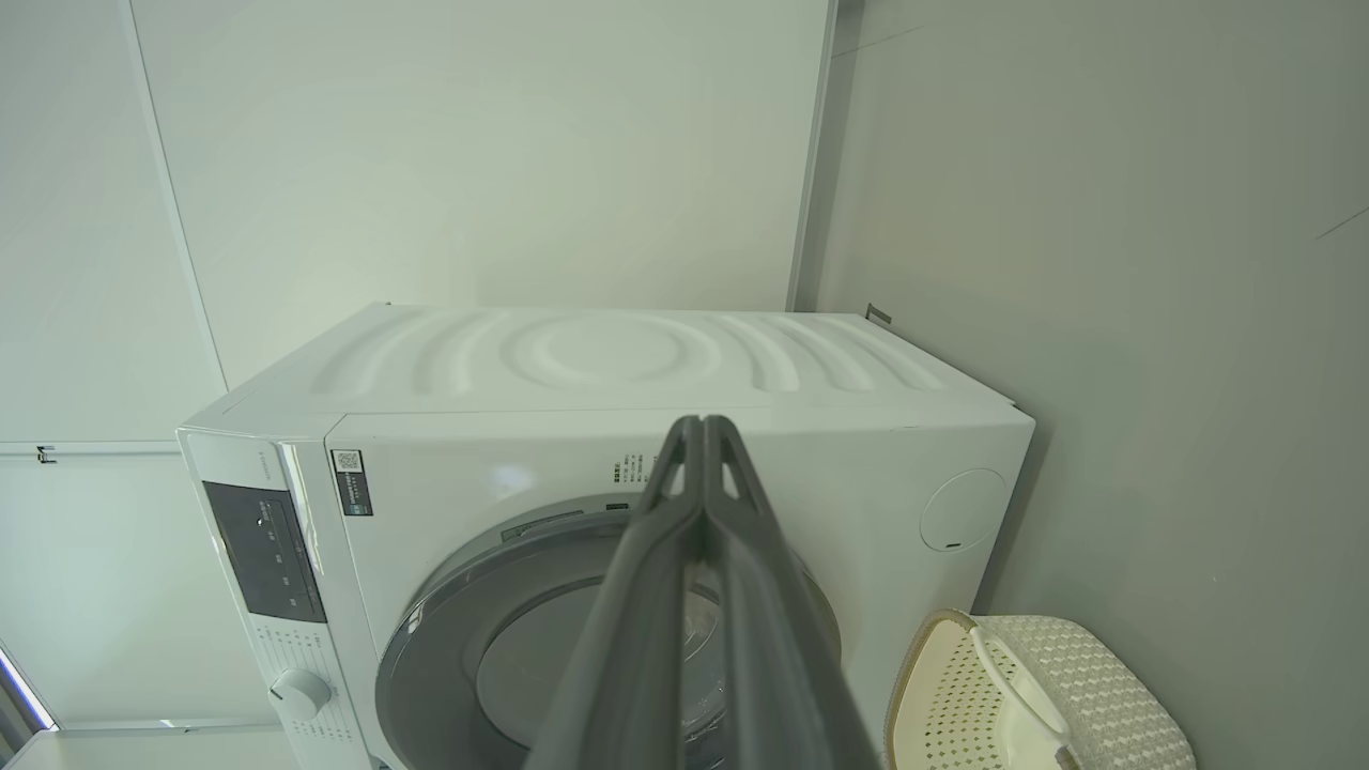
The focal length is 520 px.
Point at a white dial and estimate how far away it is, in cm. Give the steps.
Position in the image: (302, 693)
Edges: (278, 677), (319, 709)
Size in the image = sqrt((319 - 278)**2 + (709 - 677)**2) = 52 px
Actual size ~ 5.6 cm
Distance from the camera = focal length * actual size / size in the image = 520 * 5.6 / 52 = 56.0 cm
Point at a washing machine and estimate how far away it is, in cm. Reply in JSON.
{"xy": [420, 466], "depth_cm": 45.9}
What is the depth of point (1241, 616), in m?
0.373
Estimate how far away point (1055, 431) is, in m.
0.561
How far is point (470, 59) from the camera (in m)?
0.868
